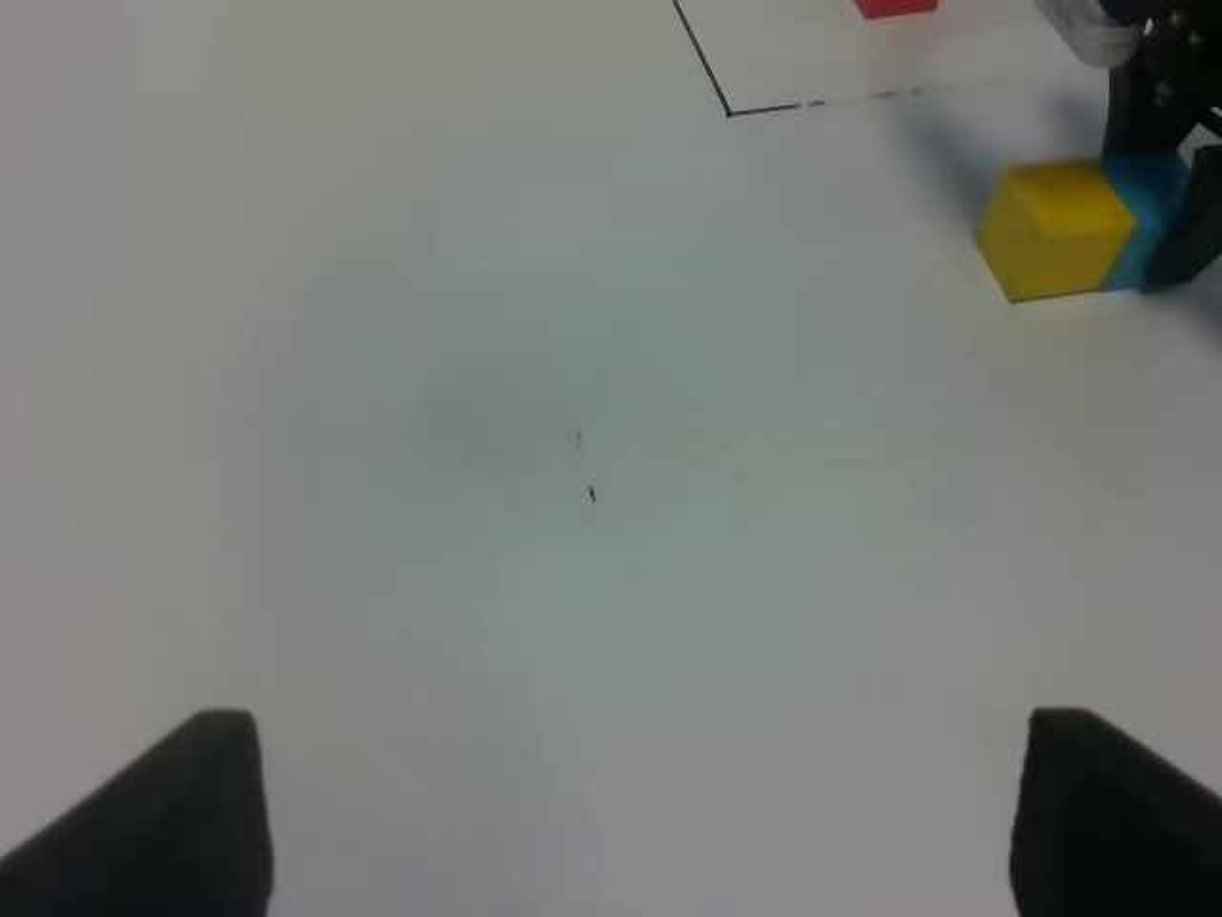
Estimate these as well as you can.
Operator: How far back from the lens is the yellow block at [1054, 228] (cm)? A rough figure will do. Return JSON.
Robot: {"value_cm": 44}
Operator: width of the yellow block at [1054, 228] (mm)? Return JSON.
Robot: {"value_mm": 59}
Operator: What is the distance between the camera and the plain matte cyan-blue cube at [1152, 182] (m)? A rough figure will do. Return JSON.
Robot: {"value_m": 0.46}
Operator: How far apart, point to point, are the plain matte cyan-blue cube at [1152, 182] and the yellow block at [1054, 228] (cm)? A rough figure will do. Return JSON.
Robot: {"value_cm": 5}
